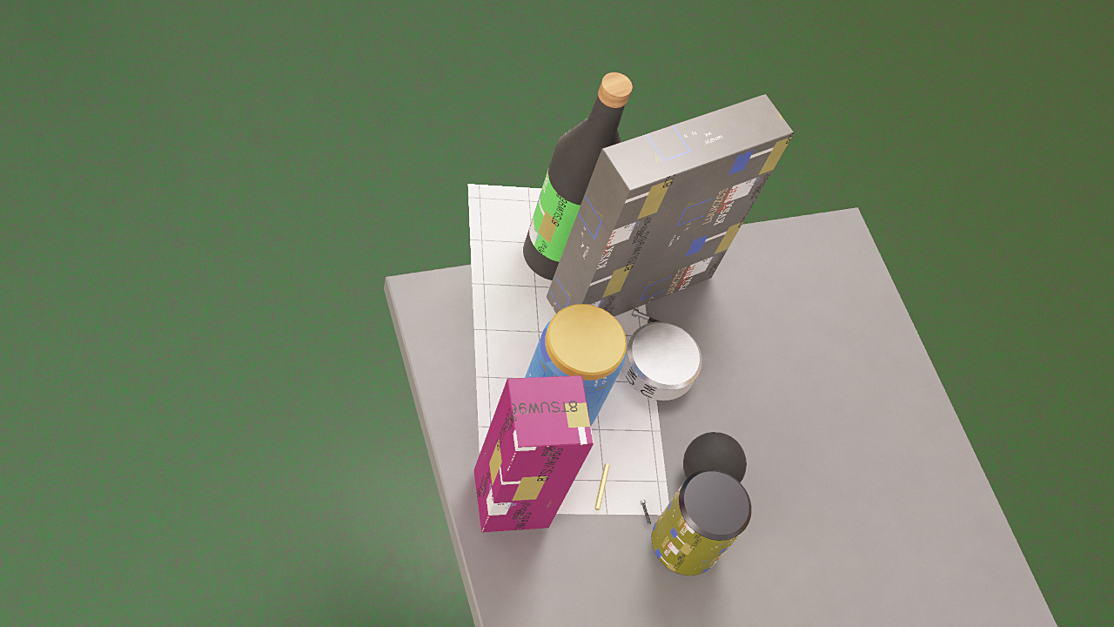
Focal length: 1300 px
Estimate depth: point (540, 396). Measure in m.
1.18 meters
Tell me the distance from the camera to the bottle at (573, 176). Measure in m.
1.33 meters
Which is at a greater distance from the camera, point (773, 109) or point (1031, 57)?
point (1031, 57)
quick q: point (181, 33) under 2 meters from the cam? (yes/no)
no
